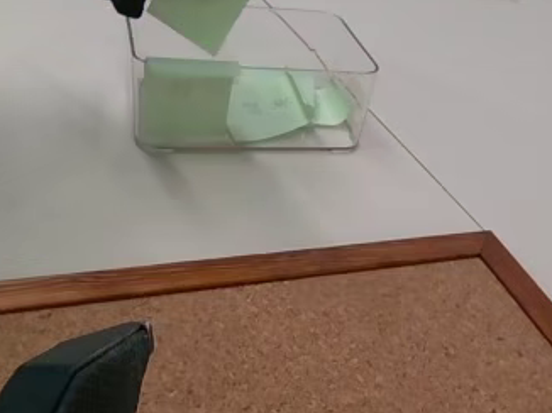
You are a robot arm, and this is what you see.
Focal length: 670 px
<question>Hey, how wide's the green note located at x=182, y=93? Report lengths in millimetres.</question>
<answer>The real-world width of the green note located at x=182, y=93 is close to 50mm.</answer>
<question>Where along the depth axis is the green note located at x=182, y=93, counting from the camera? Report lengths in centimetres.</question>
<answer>Measured from the camera, the green note located at x=182, y=93 is 37.3cm away.</answer>
